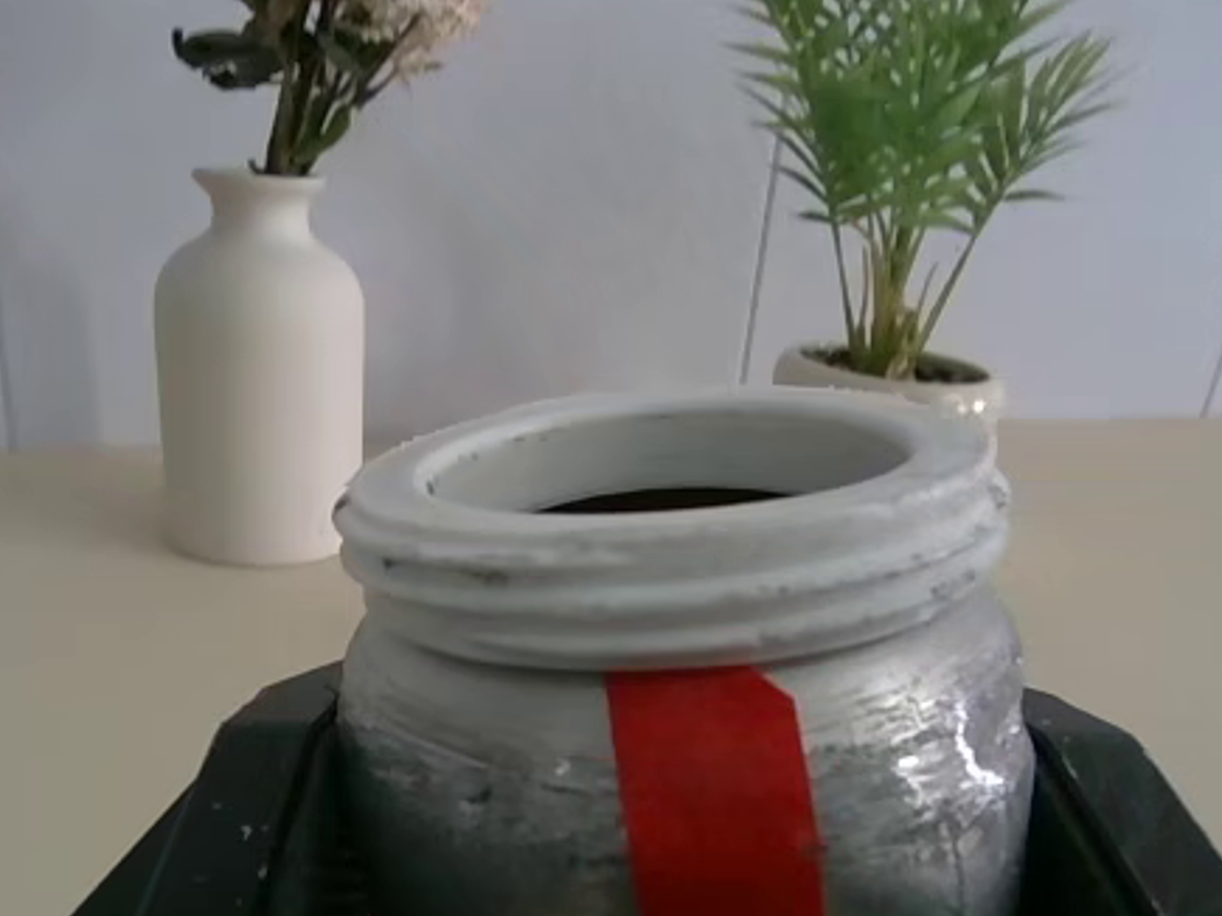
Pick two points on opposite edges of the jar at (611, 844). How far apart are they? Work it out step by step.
Real size ≈ 4.2 cm
Opposite edges: (362, 848), (1019, 839)
Apparent size = √((1019 − 362)² + (848 − 839)²) = 657 px
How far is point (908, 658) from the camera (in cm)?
6.5
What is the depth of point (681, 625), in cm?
6.1
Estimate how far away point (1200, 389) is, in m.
0.75
